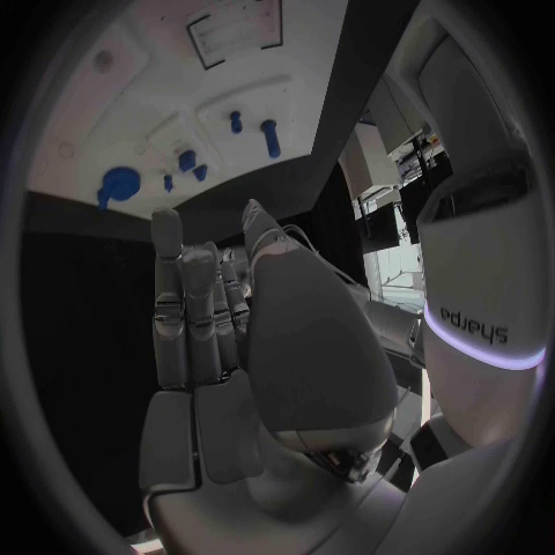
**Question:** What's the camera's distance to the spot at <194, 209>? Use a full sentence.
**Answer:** Measured from the camera, the spot at <194, 209> is 35.1 centimeters away.

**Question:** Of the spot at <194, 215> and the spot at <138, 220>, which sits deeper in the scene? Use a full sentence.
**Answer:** Given the spot at <194, 215> and the spot at <138, 220>, the farther one from the lens is the spot at <194, 215>.

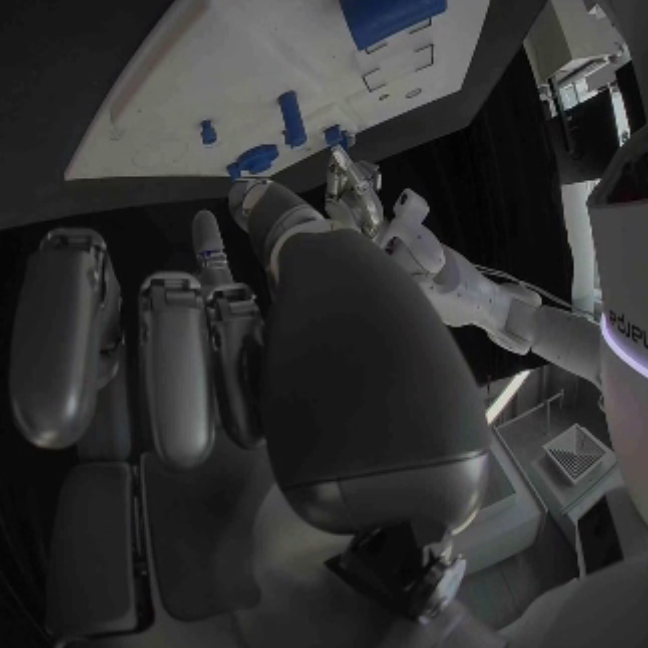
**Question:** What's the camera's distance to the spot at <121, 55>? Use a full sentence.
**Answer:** Measured from the camera, the spot at <121, 55> is 9.2 centimeters away.

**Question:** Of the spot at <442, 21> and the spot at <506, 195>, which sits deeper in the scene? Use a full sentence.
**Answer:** Given the spot at <442, 21> and the spot at <506, 195>, the farther one from the lens is the spot at <506, 195>.

